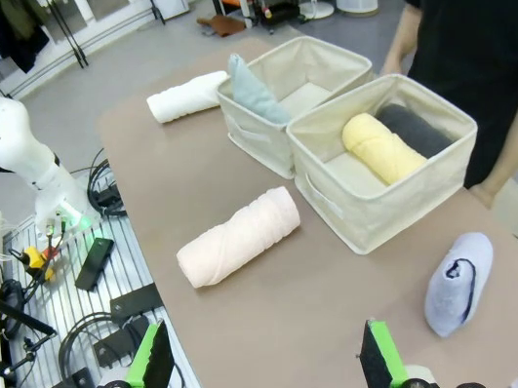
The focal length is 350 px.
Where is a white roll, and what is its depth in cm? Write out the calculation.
Location: (222, 250)
Endpoints: (186, 274), (294, 202)
Span in the image = sqrt((294 - 186)^2 + (274 - 202)^2) = 130 px
Actual span: about 21.3 cm
Depth = focal length * actual span / span in the image = 350 * 21.3 / 130 = 57.3 cm
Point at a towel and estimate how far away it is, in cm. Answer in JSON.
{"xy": [458, 280], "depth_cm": 34.2}
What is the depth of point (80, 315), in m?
0.80
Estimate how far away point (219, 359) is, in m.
0.54
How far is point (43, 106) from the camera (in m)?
3.09
